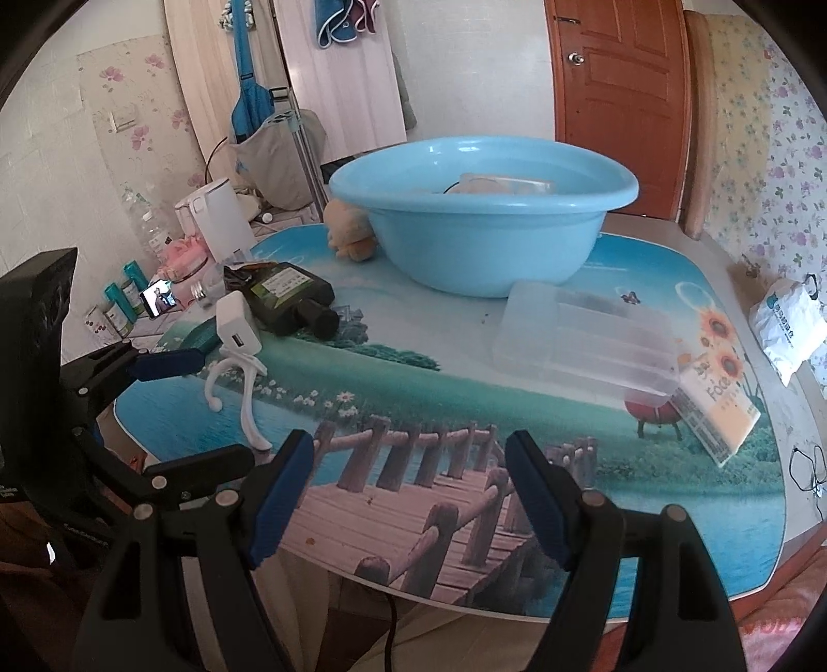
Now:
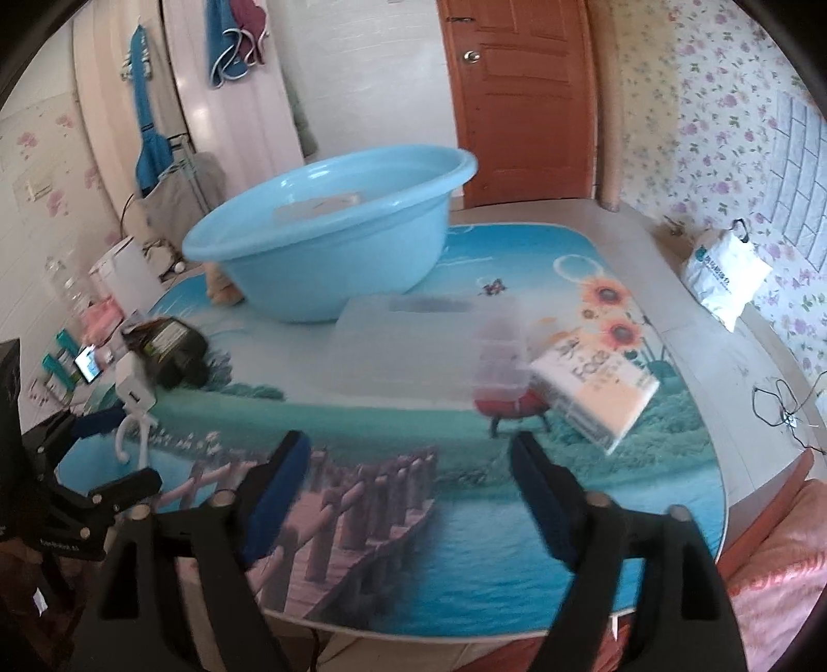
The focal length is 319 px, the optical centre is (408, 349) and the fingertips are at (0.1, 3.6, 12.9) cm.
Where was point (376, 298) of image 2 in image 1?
[542, 286]
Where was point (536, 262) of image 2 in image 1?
[661, 282]
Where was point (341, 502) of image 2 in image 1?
[507, 483]
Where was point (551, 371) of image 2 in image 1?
[691, 386]
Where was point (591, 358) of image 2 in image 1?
[718, 382]
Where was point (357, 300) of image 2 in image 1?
[524, 284]
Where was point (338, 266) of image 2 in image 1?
[506, 247]
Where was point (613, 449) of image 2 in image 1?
[723, 464]
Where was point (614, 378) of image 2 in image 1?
[734, 403]
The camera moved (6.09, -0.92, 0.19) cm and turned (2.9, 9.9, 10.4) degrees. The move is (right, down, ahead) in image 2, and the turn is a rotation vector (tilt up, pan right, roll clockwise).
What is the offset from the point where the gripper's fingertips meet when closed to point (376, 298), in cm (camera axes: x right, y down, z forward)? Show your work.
In image 1: (542, 286)
Lens distortion: too large to triangulate
Depth by eye ≈ 18.7 cm
Right of the camera = (x - centre x) × depth / focal length = (376 - 408) × 18.7 / 319 = -1.9 cm
Down from the camera = (y - centre y) × depth / focal length = (298 - 349) × 18.7 / 319 = -3.0 cm
Offset = (right, down, depth) - fingertips = (-1.9, -3.0, 18.7) - (0.1, 3.6, 12.9) = (-2.0, -6.6, 5.8) cm
Between the fingers? no
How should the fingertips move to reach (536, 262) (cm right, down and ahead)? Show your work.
In image 1: (661, 282)
Lens distortion: too large to triangulate
Depth by eye ≈ 23.9 cm
Right of the camera ≈ 10.4 cm
Down from the camera ≈ -7.1 cm
Offset = (right, down, depth) - fingertips = (10.4, -7.1, 23.9) - (0.1, 3.6, 12.9) = (10.3, -10.7, 11.0) cm
Between the fingers? no
